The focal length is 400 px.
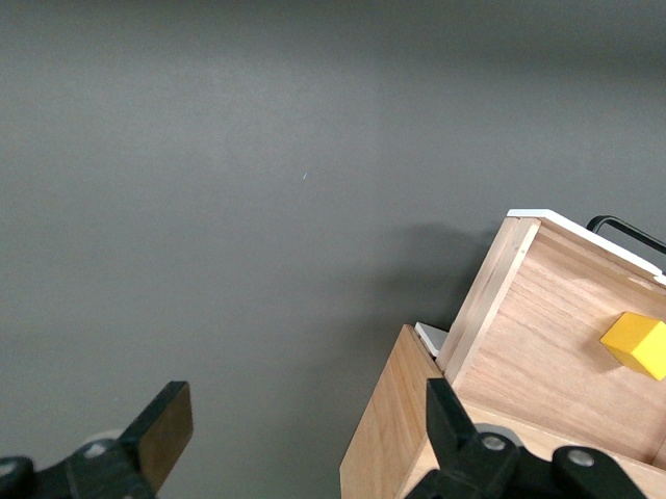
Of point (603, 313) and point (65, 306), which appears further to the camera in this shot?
point (65, 306)

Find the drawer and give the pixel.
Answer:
(541, 343)

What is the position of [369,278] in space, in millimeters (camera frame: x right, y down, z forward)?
(48, 35, 579)

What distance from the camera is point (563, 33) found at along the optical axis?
524 mm

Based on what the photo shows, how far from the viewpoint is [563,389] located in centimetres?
49.0

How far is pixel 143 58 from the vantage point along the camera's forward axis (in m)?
0.51

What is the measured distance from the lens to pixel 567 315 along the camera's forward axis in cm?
48.0

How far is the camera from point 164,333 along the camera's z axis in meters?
0.58

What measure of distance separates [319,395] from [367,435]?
93mm

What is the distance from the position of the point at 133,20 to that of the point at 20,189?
272mm

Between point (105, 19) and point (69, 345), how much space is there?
44.9cm

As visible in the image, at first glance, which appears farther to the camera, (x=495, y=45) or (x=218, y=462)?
(x=218, y=462)

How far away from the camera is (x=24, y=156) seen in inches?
20.97

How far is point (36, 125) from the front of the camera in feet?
1.73

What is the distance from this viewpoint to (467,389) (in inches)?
18.98

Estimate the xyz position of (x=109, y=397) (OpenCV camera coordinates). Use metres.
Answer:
(-0.341, 0.216, 0.602)

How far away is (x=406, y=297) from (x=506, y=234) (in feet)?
0.59

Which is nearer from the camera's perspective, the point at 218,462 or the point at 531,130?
the point at 531,130
